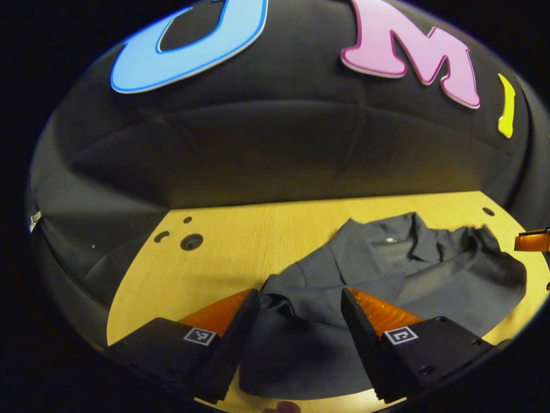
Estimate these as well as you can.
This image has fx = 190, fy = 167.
Seen from the camera, the point at x=299, y=279 lies at a depth of 24 cm.
Measured from the camera, the point at x=301, y=187 is 39 cm away.
The point at x=308, y=176 is at a depth of 37 cm.
In the comparison between the point at x=414, y=191 and the point at x=226, y=156, the closer to the camera is the point at x=226, y=156.
Of the point at x=301, y=104 and the point at x=237, y=192, the more distant from the viewpoint is the point at x=237, y=192.
